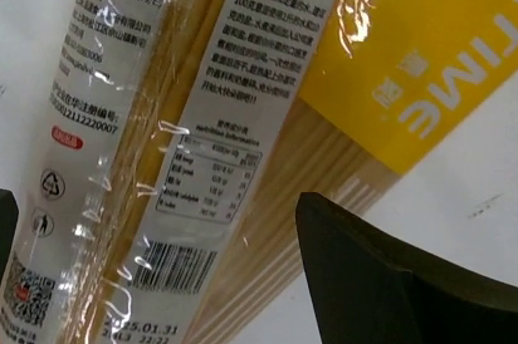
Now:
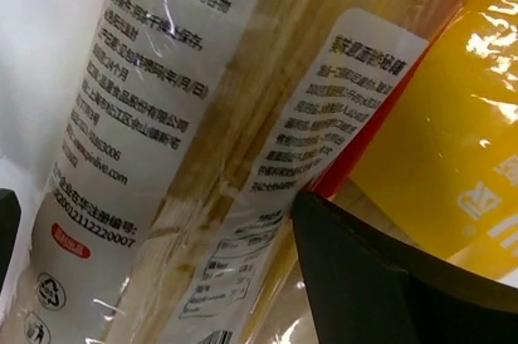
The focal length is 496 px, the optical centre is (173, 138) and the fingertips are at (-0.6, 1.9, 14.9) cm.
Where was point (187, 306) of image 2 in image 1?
[162, 197]
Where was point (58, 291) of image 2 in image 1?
[58, 182]
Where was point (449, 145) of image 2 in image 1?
[361, 48]
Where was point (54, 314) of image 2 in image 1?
[55, 203]
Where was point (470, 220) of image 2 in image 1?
[383, 109]
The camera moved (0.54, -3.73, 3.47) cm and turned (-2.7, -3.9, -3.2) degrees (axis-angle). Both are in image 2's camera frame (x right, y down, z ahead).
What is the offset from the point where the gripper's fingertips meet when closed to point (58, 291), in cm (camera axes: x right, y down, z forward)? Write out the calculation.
In image 1: (58, 182)
Lens distortion: small
Without the rotation = (58, 182) rotated by (2.7, 3.9, 3.2) degrees = (92, 153)
Parallax in y = 153 - 291 = -138 px
Pixels from centre = 153 - 138 = 15 px
Depth = (focal length × move down - pixels from centre × move ahead) / parallax = (496 × (-3.73) - 15 × 3.47) / (-138) = (-1850.08 - 52.05) / (-138) = -1902.13 / (-138) = 13.8 cm
Right of the camera = (x - centre x) × depth / focal length = (58 - 173) × 13.8 / 496 = -3.2 cm
Down from the camera = (y - centre y) × depth / focal length = (291 - 138) × 13.8 / 496 = 4.3 cm
Offset = (right, down, depth) - fingertips = (-3.2, 4.3, 13.8) - (-0.6, 1.9, 14.9) = (-2.6, 2.4, -1.1) cm
Between the fingers? maybe
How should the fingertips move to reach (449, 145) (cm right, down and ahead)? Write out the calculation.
In image 1: (361, 48)
Lens distortion: small
Without the rotation = (361, 48) rotated by (2.7, 3.9, 3.2) degrees = (408, 33)
Parallax in y = 33 - 145 = -112 px
Pixels from centre = 33 - 138 = -105 px
Depth = (focal length × move down - pixels from centre × move ahead) / parallax = (496 × (-3.73) - (-105) × 3.47) / (-112) = (-1850.08 - (-364.35)) / (-112) = -1485.73 / (-112) = 13.3 cm
Right of the camera = (x - centre x) × depth / focal length = (449 - 173) × 13.3 / 496 = 7.4 cm
Down from the camera = (y - centre y) × depth / focal length = (145 - 138) × 13.3 / 496 = 0.2 cm
Offset = (right, down, depth) - fingertips = (7.4, 0.2, 13.3) - (-0.6, 1.9, 14.9) = (8.0, -1.7, -1.6) cm
Between the fingers? no
